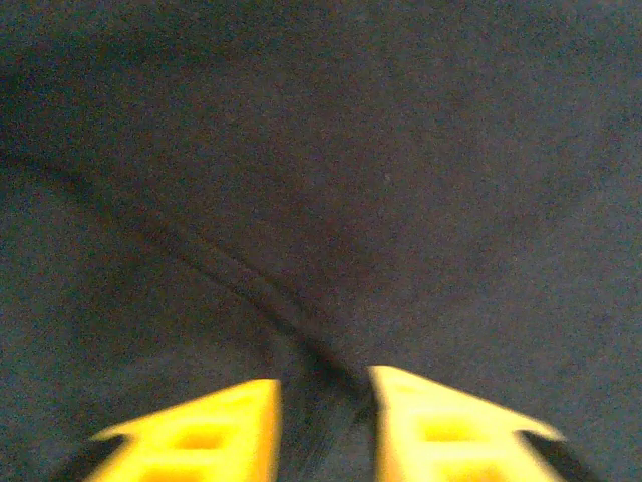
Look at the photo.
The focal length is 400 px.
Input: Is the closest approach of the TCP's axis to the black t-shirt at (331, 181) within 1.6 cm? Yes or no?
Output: No.
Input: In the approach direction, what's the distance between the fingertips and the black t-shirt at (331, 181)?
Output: 1.7 in more.
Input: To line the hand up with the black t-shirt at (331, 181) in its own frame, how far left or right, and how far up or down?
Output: Move the gripper 0.1 in to the right and 1.5 in up.
